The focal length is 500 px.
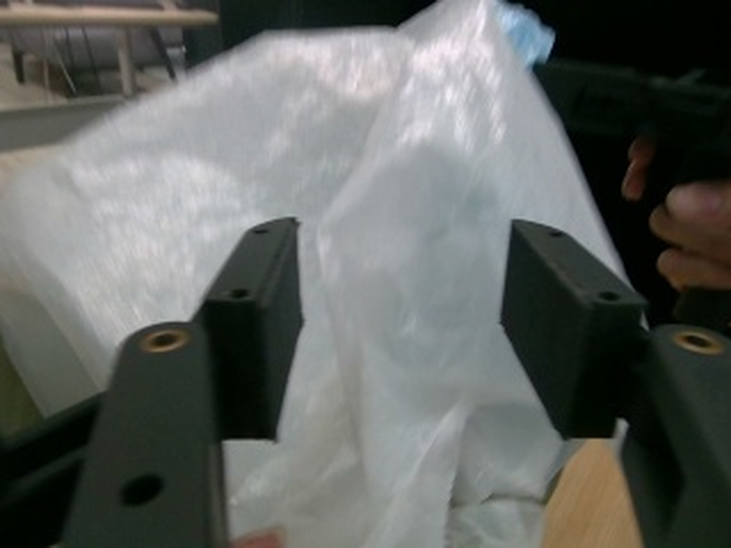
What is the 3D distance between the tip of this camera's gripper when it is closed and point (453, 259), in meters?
0.04

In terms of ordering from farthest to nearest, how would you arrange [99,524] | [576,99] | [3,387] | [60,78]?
[60,78], [576,99], [3,387], [99,524]

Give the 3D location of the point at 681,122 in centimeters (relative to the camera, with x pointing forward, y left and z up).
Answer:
(17.8, -11.6, 5.6)

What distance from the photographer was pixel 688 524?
0.188 ft

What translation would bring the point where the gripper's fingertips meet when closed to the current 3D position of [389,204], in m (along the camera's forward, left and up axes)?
(0.037, 0.000, 0.016)

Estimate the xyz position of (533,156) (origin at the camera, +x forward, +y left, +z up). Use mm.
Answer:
(154, -52, 37)

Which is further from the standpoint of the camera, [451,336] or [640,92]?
[640,92]

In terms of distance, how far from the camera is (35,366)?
0.17 meters

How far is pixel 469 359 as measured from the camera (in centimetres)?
14.5

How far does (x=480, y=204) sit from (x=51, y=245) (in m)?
0.13

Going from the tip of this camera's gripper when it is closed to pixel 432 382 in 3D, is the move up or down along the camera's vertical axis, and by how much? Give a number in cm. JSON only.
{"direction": "down", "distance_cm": 3.6}

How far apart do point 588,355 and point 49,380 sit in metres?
0.17

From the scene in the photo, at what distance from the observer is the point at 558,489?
1.207ft

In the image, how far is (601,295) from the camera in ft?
0.26

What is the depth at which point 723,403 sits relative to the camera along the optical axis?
0.196 feet

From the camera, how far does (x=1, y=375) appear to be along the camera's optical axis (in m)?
0.17

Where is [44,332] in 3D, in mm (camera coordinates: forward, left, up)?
(157, 101, -18)

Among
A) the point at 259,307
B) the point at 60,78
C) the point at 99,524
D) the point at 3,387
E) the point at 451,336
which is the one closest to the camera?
the point at 99,524

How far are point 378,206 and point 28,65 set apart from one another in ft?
13.44

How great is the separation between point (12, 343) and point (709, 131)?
25.3cm

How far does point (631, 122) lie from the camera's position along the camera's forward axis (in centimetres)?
18.9

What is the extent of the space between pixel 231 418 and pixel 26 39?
3788 millimetres

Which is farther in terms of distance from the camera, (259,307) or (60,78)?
(60,78)

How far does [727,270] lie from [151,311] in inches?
8.97

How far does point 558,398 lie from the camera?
85mm

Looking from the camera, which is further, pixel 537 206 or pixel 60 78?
pixel 60 78

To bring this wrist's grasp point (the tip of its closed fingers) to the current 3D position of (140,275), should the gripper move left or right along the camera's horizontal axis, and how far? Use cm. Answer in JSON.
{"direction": "left", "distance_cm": 7.7}
